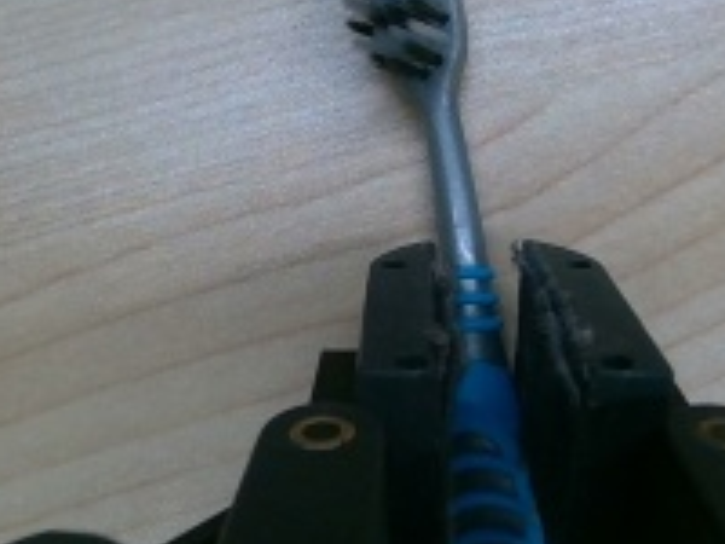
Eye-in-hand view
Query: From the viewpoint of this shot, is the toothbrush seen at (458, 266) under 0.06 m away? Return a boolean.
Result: false
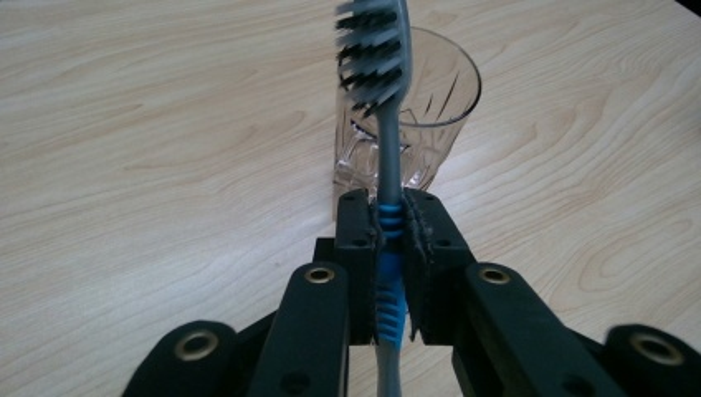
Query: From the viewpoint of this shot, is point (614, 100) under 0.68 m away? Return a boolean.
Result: true
